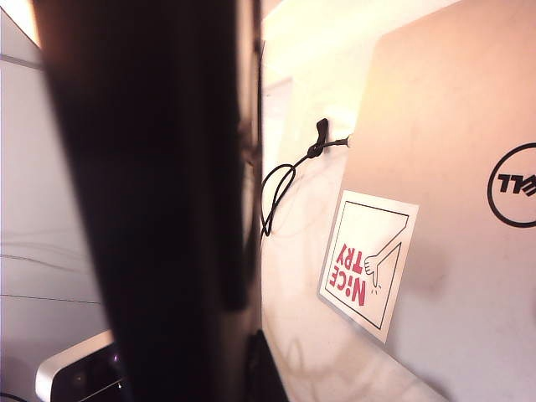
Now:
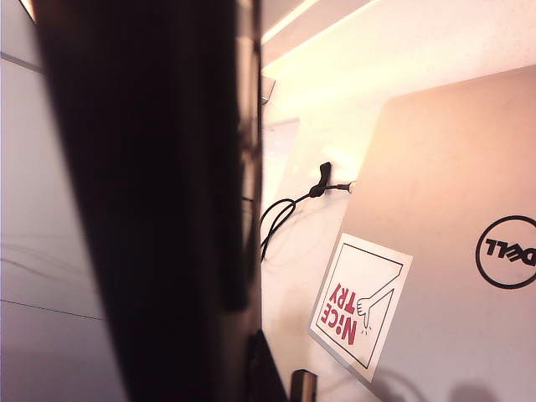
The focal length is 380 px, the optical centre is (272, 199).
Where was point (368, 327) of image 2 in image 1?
[377, 285]
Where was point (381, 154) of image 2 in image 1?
[377, 99]
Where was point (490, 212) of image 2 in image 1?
[500, 144]
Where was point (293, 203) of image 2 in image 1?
[292, 167]
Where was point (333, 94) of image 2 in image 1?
[324, 44]
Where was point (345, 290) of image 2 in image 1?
[351, 250]
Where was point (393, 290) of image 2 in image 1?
[400, 243]
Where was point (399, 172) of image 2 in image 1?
[397, 115]
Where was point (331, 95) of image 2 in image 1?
[322, 46]
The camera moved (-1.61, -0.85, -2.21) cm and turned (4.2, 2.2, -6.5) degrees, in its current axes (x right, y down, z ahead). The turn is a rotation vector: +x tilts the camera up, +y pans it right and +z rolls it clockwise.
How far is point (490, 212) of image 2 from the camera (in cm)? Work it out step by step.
In image 1: (500, 144)
Lens distortion: small
With the camera's turn undone = (500, 144) rotated by (-4.2, -2.2, 6.5) degrees = (483, 198)
Shift in y = 198 - 212 = -14 px
Pixels from centre = 198 - 199 = -1 px
Depth = (focal length * move down - pixels from centre * move ahead) / shift = (380 * (-0.85) - (-1) * (-2.21)) / (-14) = (-323 - 2.21) / (-14) = -325.21 / (-14) = 23.2 cm
